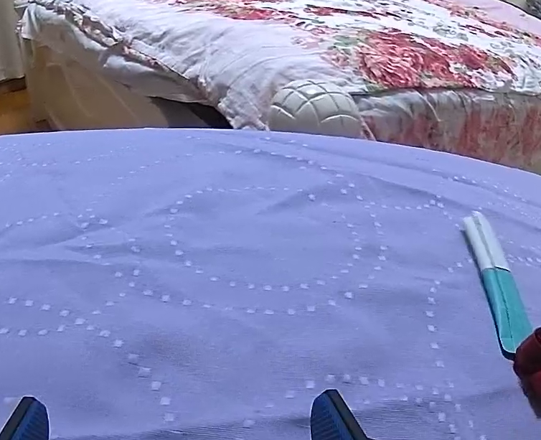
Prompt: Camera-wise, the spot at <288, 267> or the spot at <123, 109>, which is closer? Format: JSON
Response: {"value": "spot at <288, 267>"}

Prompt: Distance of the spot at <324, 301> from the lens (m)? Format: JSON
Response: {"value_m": 0.190}

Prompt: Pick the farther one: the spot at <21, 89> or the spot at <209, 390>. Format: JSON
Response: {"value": "spot at <21, 89>"}

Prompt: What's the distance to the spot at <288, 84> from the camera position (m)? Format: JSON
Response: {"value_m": 0.410}

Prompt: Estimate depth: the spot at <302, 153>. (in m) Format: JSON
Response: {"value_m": 0.298}

